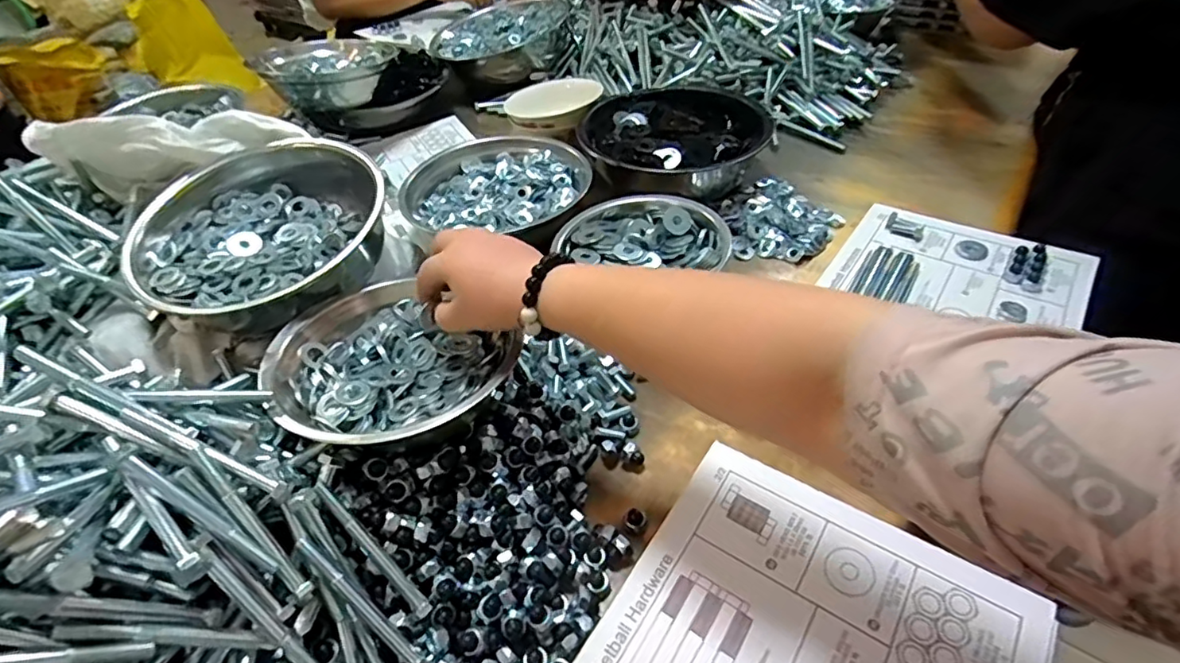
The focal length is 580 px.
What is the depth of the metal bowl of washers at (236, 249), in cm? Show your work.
Opposite edges: (134, 295), (382, 175)
Physical size ≈ 24.8 cm
Size in pixels = √((382 − 134)² + (295 − 175)²) = 276 px
Depth = focal length × physical size ÷ size in pixels = 580 × 24.8 ÷ 276 = 52.1 cm
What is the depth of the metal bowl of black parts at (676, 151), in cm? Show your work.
Opposite edges: (576, 130), (766, 147)
Physical size ≈ 24.5 cm
Size in pixels = √((766 − 576)² + (147 − 130)²) = 191 px
Depth = focal length × physical size ÷ size in pixels = 580 × 24.5 ÷ 191 = 74.4 cm
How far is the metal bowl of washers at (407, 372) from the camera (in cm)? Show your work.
Opposite edges: (279, 426), (520, 332)
Physical size ≈ 19.1 cm
Size in pixels = √((520 − 279)² + (426 − 332)²) = 259 px
Depth = focal length × physical size ÷ size in pixels = 580 × 19.1 ÷ 259 = 42.8 cm
